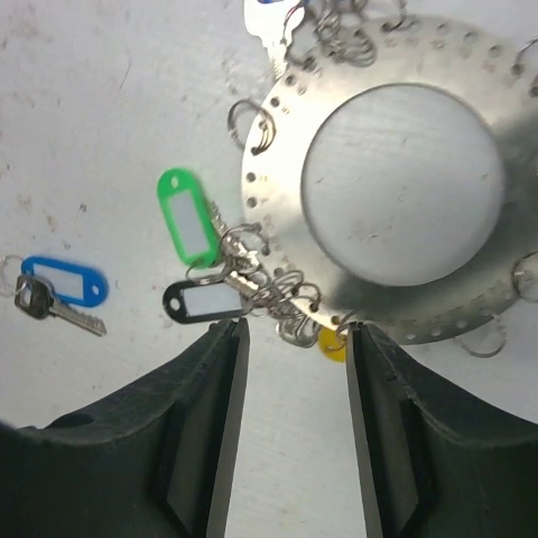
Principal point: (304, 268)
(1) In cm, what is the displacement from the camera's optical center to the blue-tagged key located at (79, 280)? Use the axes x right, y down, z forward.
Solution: -11.6, 0.6, 24.9
